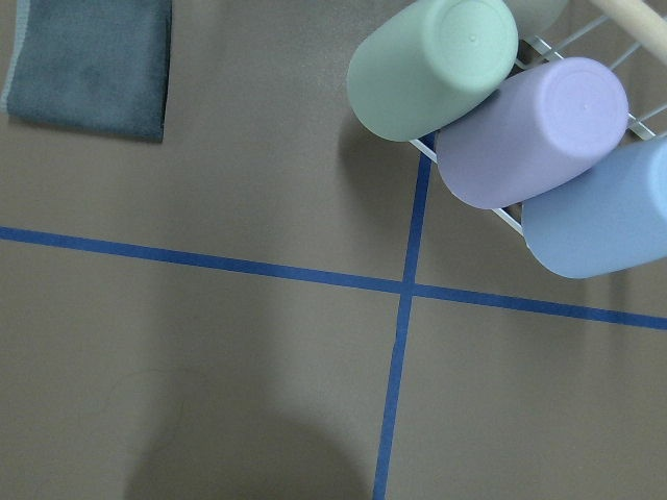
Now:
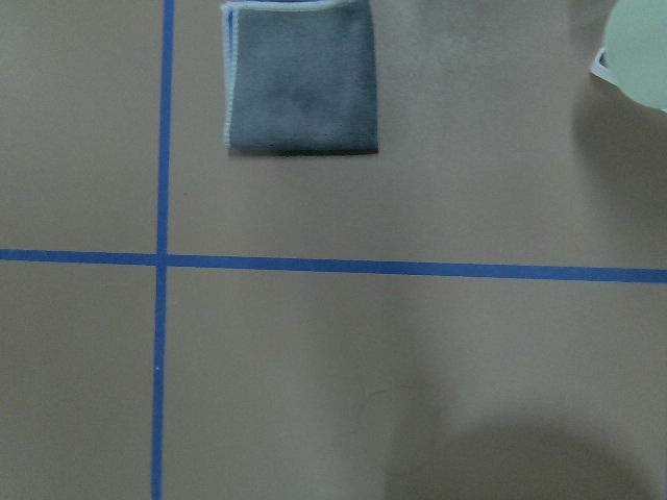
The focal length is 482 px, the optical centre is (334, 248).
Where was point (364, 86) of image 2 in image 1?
[152, 77]
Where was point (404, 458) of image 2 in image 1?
[149, 442]
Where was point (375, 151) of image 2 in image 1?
[158, 140]
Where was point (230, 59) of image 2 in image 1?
[22, 26]
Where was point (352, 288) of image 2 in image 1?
[119, 270]
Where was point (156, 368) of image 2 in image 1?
out of view
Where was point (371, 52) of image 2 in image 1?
[164, 46]
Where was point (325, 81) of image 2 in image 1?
[115, 65]
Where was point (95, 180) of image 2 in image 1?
out of view
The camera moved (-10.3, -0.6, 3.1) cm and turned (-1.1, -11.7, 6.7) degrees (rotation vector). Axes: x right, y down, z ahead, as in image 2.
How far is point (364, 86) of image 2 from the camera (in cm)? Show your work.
In image 1: (152, 77)
Lens distortion: small
Corrected for the turn = (152, 77) rotated by (1.1, 11.7, -6.7) degrees = (239, 92)
Disparity in x = 239 - 364 = -125 px
Pixels from centre = 239 - 334 = -95 px
Depth = (focal length · move right - pixels from centre · move ahead) / disparity = (482 · (-10.3) - (-95) · 3.1) / (-125) = (-4964.6 - (-294.5)) / (-125) = -4670.1 / (-125) = 37.4 cm
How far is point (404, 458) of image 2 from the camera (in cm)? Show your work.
In image 1: (149, 442)
Lens distortion: small
Corrected for the turn = (149, 442) rotated by (1.1, 11.7, -6.7) degrees = (277, 436)
Disparity in x = 277 - 404 = -127 px
Pixels from centre = 277 - 334 = -57 px
Depth = (focal length · move right - pixels from centre · move ahead) / disparity = (482 · (-10.3) - (-57) · 3.1) / (-127) = (-4964.6 - (-176.7)) / (-127) = -4787.9 / (-127) = 37.7 cm
